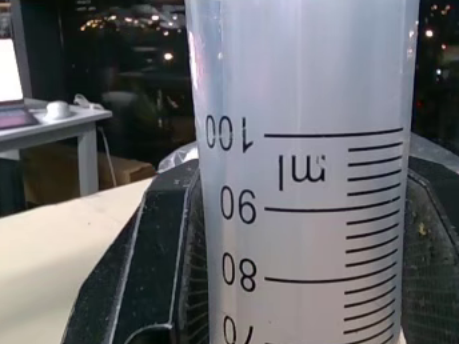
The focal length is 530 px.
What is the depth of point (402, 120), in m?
0.074
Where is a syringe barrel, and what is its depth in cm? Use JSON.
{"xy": [300, 15], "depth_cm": 6.8}
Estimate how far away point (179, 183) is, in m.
0.082
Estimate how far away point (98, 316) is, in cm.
6.2
